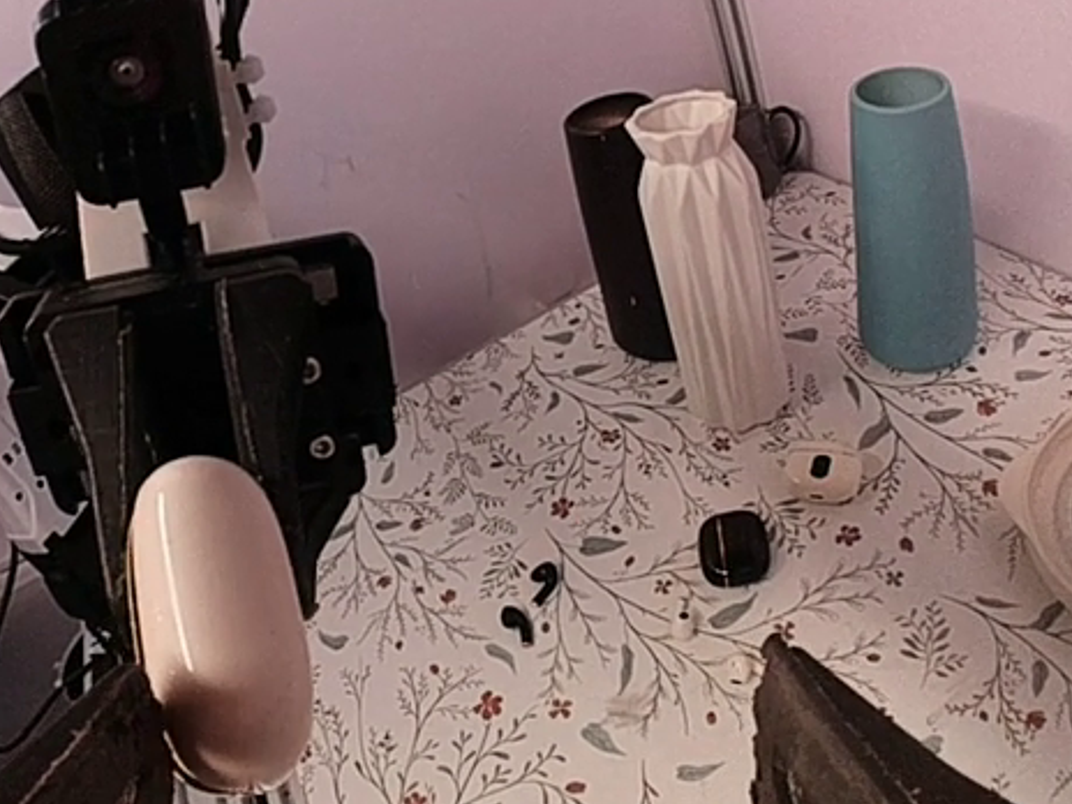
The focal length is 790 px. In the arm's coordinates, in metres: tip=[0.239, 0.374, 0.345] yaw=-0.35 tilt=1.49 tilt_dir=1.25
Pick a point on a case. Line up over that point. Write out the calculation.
Case: pixel (220, 620)
Spot straight below the gripper: below the image
Gap right in the image ≈ -0.029 m
Gap up in the image ≈ 0.011 m
Image right, in the arm's axes = (cos(yaw), sin(yaw)) = (cos(-0.35), sin(-0.35)) = (0.939, -0.343)
Image up, in the arm's axes = (-sin(yaw), cos(yaw)) = (0.343, 0.939)
Move = gap right × image right + gap up × image up = -0.029 × (0.939, -0.343) + 0.011 × (0.343, 0.939) = (-0.023, 0.020) m
Goal = tip + move = (0.239, 0.374) + (-0.023, 0.020) = (0.216, 0.394) m
Length of the move = √((-0.023)² + 0.020²) = 0.030 m
Lined up before the move (within 0.02 m)? 0.030 ≥ 0.02, so no
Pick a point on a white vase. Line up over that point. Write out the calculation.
White vase: pixel (710, 252)
Spot straight below the gripper: below the image
Gap right in the image ≈ 0.111 m
Gap up in the image ≈ 0.369 m
Image right, in the arm's axes = (cos(yaw), sin(yaw)) = (cos(-0.35), sin(-0.35)) = (0.939, -0.343)
Image up, in the arm's axes = (-sin(yaw), cos(yaw)) = (0.343, 0.939)
Move = gap right × image right + gap up × image up = 0.111 × (0.939, -0.343) + 0.369 × (0.343, 0.939) = (0.231, 0.308) m
Goal = tip + move = (0.239, 0.374) + (0.231, 0.308) = (0.470, 0.682) m
Length of the move = √(0.231² + 0.308²) = 0.385 m
Lined up before the move (within 0.02 m)? 0.385 ≥ 0.02, so no
